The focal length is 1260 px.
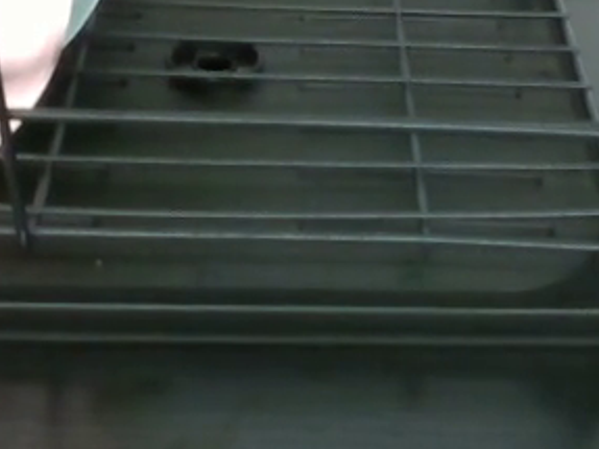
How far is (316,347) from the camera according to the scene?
416 millimetres

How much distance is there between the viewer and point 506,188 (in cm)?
47.8

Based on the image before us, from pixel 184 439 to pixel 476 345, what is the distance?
105 millimetres

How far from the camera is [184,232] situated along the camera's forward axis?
1.400ft

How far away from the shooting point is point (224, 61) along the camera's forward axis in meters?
0.54

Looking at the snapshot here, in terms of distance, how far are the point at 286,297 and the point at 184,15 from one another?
198 mm

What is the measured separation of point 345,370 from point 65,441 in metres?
0.09

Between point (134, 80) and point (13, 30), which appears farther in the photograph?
point (134, 80)

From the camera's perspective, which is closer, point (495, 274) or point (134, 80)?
point (495, 274)

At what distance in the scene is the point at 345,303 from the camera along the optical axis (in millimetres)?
421

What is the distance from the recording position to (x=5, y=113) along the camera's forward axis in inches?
15.30

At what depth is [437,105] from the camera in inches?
20.60

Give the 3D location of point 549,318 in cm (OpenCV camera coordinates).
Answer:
(8.4, 3.1, 42.0)

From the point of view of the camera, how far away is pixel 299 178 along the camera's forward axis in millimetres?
476

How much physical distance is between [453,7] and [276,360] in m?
0.25

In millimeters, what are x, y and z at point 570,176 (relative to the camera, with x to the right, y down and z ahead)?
(105, -19, 487)

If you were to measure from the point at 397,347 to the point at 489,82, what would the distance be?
0.510 feet

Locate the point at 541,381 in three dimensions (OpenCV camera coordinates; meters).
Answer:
(0.079, 0.051, 0.407)

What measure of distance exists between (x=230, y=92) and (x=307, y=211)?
0.09 meters

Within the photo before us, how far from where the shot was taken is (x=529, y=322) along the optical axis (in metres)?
0.42
